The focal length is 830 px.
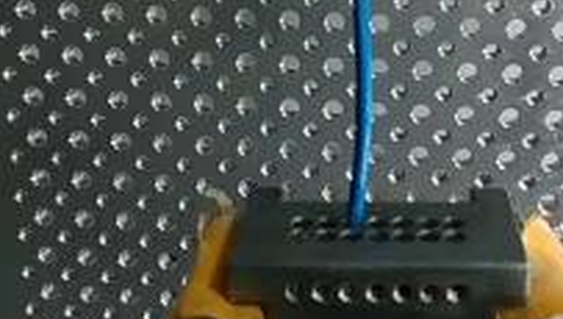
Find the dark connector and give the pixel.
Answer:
[378,242]

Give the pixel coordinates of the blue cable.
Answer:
[367, 29]

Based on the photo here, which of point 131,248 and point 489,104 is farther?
point 131,248

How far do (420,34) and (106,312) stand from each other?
21.0 centimetres

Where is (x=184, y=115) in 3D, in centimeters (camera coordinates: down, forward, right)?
(-2.1, 39.1, -4.5)

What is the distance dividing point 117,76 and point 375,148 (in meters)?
0.123

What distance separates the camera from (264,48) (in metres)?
0.375

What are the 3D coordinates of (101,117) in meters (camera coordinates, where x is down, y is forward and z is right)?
(-0.020, 0.403, -0.084)

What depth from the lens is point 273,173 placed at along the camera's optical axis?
39.5 centimetres

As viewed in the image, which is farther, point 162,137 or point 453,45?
point 162,137

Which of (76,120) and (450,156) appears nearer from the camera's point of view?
(450,156)

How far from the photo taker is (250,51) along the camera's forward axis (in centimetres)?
37.6

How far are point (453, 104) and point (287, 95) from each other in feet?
0.247

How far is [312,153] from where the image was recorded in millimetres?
386

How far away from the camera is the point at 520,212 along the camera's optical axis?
0.379m

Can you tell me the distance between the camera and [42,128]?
1.331 ft

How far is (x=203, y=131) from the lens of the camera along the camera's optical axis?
0.392 m

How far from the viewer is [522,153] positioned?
0.369 m

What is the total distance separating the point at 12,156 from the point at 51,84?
0.042 m
